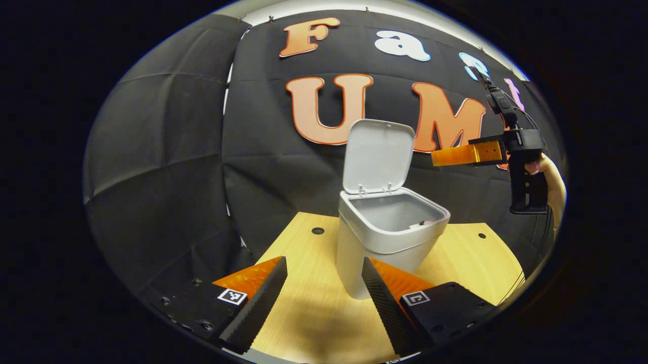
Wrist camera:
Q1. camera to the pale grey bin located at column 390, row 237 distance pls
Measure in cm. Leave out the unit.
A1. 24.4

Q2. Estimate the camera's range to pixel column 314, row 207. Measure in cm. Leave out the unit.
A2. 84.5

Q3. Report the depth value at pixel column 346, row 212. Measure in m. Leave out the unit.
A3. 0.368

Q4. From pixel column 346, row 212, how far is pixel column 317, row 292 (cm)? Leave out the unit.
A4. 30.8

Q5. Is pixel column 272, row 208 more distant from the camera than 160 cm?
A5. Nope

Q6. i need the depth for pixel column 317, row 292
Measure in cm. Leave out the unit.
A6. 39.6

